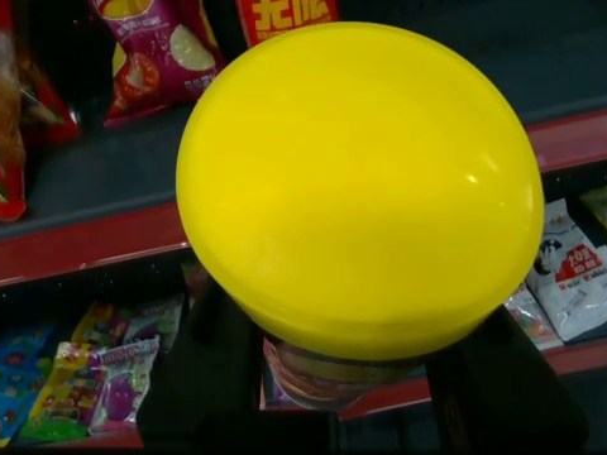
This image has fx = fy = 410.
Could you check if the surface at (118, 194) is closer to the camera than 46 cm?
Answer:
yes
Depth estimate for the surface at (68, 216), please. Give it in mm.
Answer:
roughly 334 mm
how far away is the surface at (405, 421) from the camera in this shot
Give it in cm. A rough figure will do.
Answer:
roughly 88 cm
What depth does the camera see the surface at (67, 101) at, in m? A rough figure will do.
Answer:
roughly 0.49 m
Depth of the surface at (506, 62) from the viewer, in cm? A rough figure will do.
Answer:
roughly 39 cm
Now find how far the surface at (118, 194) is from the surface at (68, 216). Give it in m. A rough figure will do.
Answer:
roughly 0.04 m
